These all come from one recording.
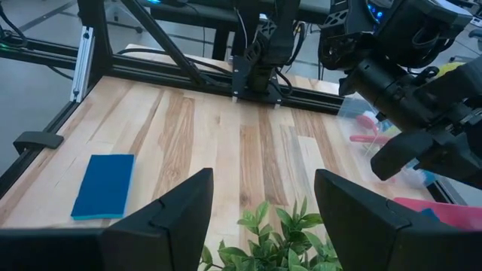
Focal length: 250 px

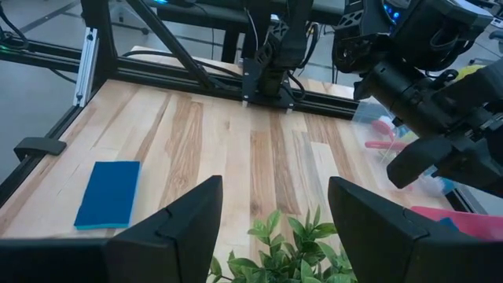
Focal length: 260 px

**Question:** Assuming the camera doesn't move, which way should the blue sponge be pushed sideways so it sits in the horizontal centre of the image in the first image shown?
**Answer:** right

